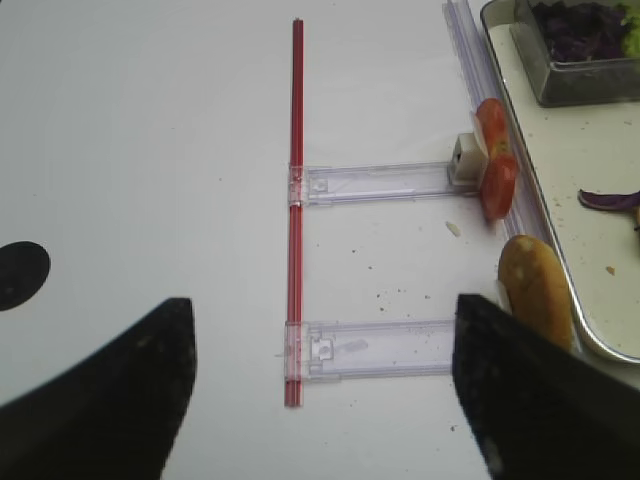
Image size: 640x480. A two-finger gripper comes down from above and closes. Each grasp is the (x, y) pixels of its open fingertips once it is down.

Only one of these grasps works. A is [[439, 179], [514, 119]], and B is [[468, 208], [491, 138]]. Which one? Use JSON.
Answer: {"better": "A", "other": "finger_hits_object"}

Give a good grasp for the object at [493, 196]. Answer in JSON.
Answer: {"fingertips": [[443, 170], [521, 166]]}

